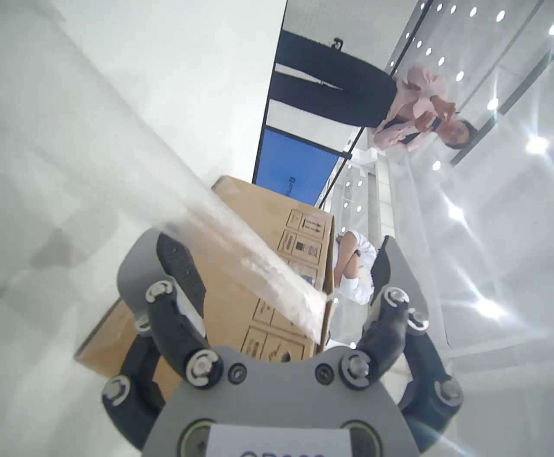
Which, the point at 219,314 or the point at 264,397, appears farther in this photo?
the point at 219,314

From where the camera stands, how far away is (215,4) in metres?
0.14

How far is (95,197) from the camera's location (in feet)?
0.35

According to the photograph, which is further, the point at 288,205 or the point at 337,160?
the point at 337,160

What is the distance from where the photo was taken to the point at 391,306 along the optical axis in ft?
0.25

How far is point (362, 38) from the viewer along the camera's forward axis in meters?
1.60

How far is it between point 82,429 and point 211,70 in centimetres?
32.4

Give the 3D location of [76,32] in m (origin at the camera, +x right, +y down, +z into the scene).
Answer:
(-0.080, -0.076, 0.070)

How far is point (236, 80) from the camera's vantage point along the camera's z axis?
0.22 meters

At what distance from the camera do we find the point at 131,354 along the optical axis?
0.07 m

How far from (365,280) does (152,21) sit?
1471 mm

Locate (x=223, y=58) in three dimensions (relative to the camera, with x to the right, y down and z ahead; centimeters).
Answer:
(-5.4, -15.4, 18.0)

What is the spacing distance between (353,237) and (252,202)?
1.17 meters

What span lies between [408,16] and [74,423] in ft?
8.03

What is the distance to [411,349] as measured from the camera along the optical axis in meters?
0.07

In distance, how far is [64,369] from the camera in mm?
121

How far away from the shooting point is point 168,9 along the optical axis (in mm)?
104

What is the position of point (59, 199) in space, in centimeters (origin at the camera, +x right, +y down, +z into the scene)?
(-10.4, -1.3, 9.0)

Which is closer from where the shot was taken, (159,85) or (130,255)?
(130,255)

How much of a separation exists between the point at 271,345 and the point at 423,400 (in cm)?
12.2

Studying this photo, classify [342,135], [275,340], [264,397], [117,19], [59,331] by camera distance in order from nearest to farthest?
[264,397]
[117,19]
[59,331]
[275,340]
[342,135]

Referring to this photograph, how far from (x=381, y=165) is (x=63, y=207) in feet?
21.73

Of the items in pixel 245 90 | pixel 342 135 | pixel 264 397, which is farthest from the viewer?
pixel 342 135
